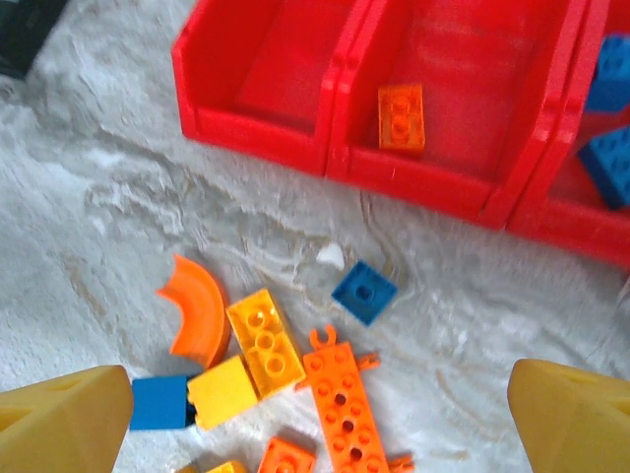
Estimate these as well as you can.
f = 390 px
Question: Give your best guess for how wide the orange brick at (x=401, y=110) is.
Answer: Approx. 3.1 cm

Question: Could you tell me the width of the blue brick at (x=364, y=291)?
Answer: Approx. 3.2 cm

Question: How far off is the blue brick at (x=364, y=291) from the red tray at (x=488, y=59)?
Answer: Approx. 20.9 cm

